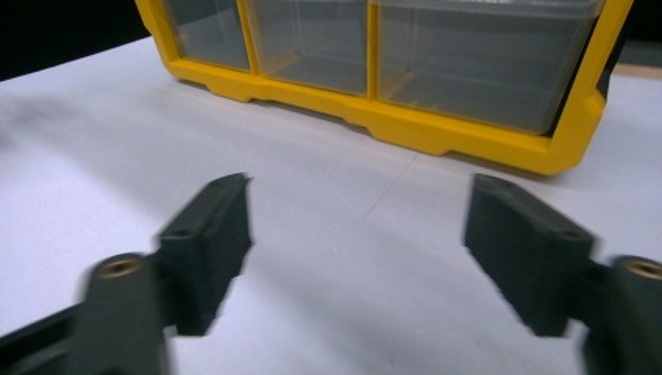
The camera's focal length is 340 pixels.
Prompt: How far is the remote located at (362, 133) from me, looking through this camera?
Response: I'd need a view that shows the remote, and this one doesn't.

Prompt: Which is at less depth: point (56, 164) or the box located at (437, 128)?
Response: The box located at (437, 128)

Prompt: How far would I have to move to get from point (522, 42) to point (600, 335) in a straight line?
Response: 16.1 cm

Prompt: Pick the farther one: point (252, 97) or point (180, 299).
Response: Point (252, 97)

